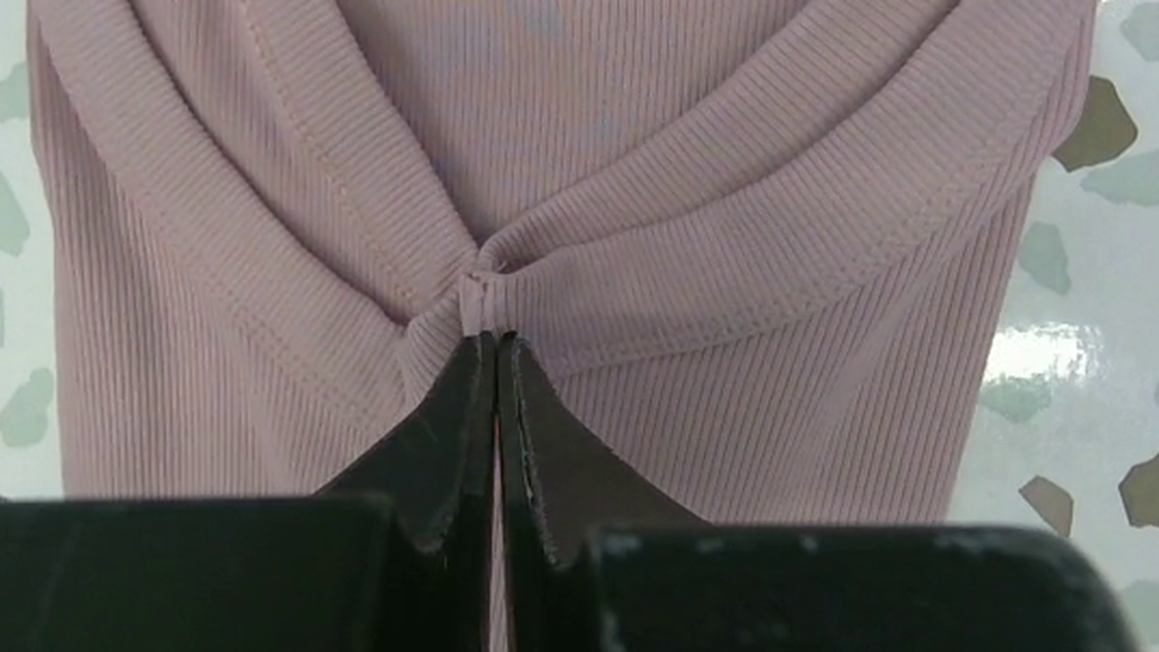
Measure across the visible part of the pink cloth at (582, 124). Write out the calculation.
Actual span ≈ 19.2 cm
Opposite edges: (35, 124), (1071, 124)
Span in pixels = 1071 − 35 = 1036 px
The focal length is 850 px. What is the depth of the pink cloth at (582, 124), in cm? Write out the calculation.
Depth = focal length × actual span / span in pixels = 850 × 19.2 / 1036 = 15.8 cm
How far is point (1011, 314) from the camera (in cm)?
15.4
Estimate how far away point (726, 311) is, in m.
0.149
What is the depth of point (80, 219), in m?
0.175
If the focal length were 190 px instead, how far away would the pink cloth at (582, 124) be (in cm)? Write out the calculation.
Depth = focal length × actual span / span in pixels = 190 × 19.2 / 1036 = 3.5 cm
